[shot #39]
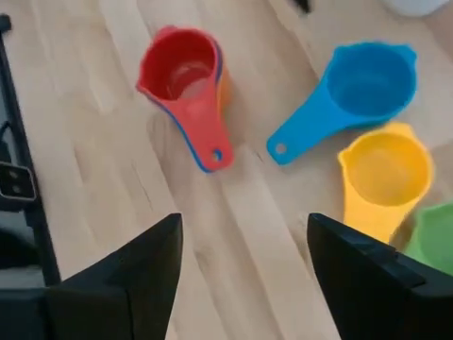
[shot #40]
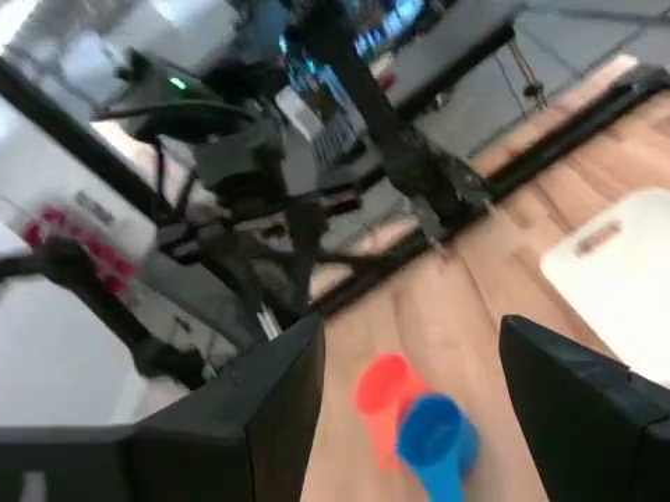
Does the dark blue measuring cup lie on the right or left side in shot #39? Right
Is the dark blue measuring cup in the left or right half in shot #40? Right
